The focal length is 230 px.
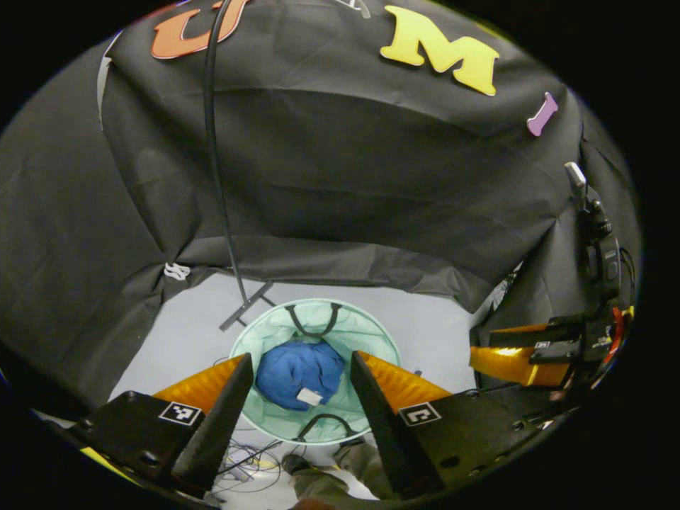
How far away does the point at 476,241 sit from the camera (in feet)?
2.839

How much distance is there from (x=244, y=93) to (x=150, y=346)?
1149mm

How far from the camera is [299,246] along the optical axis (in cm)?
88.0

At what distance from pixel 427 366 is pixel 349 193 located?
2.757 ft

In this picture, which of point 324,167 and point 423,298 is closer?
point 324,167

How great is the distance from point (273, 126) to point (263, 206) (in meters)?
0.306

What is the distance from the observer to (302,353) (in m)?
0.614

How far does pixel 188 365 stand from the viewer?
0.663 metres

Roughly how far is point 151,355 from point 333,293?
0.923 m

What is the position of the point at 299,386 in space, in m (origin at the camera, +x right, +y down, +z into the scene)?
(-0.100, 0.430, 0.543)

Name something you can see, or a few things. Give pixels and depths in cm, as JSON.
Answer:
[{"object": "small pale tag", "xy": [309, 397], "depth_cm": 51.8}, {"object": "blue garment", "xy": [298, 370], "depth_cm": 57.6}, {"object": "pale floor", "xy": [186, 340], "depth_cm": 74.2}, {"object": "laundry hamper", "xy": [377, 338], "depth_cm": 50.5}, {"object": "thin black stand", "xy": [218, 177], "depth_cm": 36.3}]

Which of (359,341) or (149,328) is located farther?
(149,328)

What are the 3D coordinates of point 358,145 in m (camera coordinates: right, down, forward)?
(0.059, -0.323, 0.530)

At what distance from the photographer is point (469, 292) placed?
1.045 meters

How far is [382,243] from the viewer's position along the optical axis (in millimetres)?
871

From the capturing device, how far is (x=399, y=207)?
71.5 cm

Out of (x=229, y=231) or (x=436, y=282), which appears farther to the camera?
(x=436, y=282)

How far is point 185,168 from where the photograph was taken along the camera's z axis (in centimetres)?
53.3
